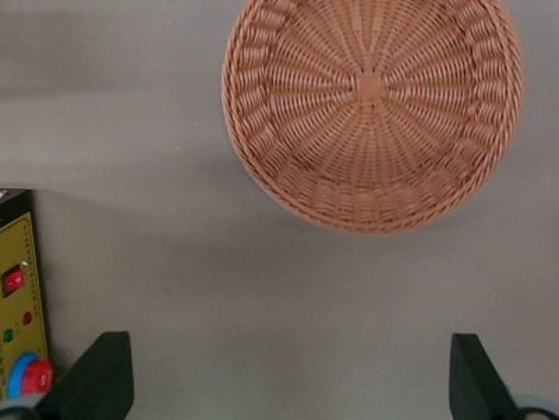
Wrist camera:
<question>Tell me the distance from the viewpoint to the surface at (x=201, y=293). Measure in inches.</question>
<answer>Around 26.3 inches.</answer>
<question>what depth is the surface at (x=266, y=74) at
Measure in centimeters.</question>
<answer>Around 56.0 centimeters.</answer>
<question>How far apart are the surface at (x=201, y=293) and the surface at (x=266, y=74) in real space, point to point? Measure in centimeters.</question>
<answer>Around 27.5 centimeters.</answer>
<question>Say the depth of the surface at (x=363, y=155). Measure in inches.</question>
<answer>Around 22.8 inches.</answer>
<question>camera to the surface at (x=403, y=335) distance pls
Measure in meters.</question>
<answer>Around 0.655 meters.</answer>
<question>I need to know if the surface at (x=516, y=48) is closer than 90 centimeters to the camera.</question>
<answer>Yes.</answer>
